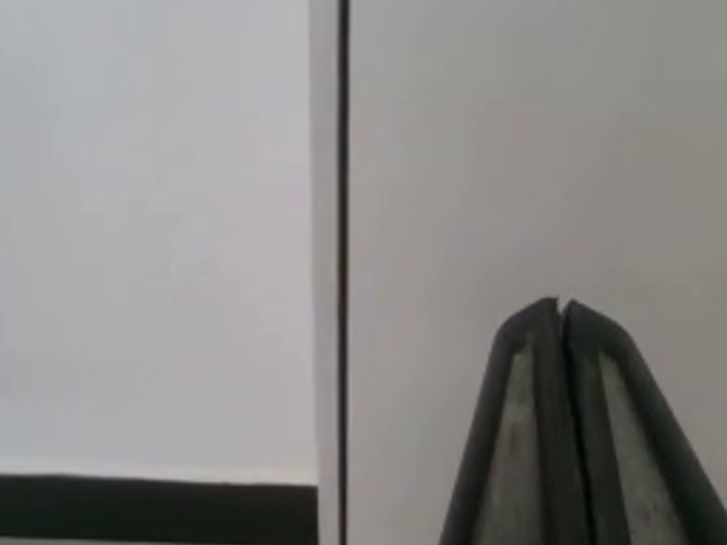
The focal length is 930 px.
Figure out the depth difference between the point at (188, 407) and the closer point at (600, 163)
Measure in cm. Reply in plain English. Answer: Roughly 40.5 centimeters.
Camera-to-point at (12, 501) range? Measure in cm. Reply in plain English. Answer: Roughly 74.5 centimeters.
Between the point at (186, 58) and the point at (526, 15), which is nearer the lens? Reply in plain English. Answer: That's the point at (526, 15).
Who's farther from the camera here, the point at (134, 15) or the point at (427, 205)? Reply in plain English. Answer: The point at (134, 15) is further away.
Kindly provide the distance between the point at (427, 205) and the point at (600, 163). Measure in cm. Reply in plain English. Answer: Looks like 5.7 centimeters.
